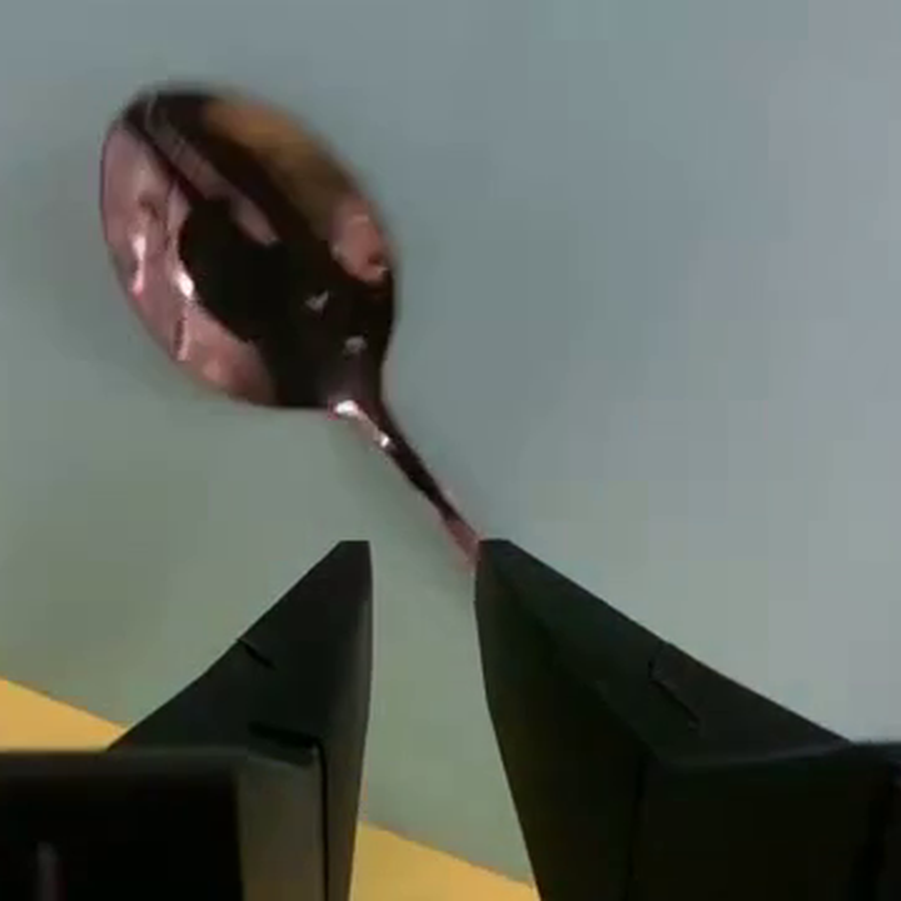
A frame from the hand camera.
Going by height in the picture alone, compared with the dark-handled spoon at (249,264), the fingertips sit lower.
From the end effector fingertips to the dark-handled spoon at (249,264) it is 2.4 in.
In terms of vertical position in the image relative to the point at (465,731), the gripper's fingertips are further up.
